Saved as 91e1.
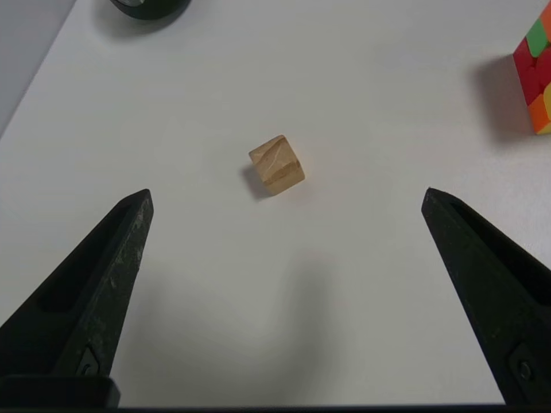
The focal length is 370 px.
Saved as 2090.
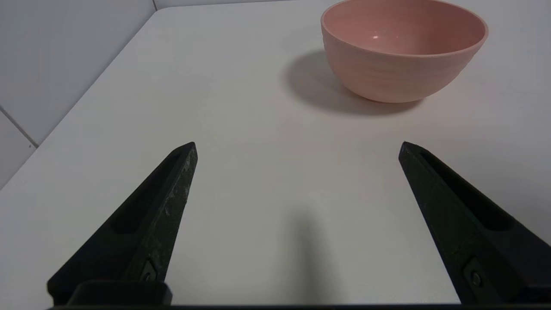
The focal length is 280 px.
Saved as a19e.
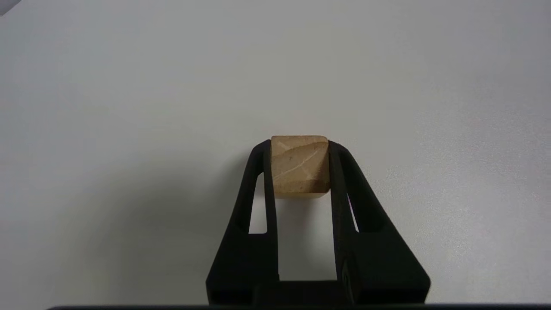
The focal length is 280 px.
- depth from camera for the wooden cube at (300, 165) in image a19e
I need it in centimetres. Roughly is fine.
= 12
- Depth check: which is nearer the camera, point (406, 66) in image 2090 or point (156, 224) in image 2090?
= point (156, 224) in image 2090
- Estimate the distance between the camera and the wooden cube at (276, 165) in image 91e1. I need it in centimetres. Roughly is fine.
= 22
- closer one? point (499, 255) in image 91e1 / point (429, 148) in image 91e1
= point (499, 255) in image 91e1
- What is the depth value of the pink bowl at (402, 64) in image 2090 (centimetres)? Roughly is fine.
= 21
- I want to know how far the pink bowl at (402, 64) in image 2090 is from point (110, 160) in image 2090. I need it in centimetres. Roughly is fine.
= 26
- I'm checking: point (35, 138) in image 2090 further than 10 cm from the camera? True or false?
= true
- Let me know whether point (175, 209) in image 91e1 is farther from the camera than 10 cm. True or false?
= true
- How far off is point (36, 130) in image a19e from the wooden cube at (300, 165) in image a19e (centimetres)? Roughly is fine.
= 18
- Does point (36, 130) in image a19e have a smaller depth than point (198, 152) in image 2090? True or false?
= true
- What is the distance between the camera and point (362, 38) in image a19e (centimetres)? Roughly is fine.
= 16
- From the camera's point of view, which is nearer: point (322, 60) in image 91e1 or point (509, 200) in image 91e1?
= point (509, 200) in image 91e1
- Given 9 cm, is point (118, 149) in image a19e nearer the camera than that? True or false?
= false
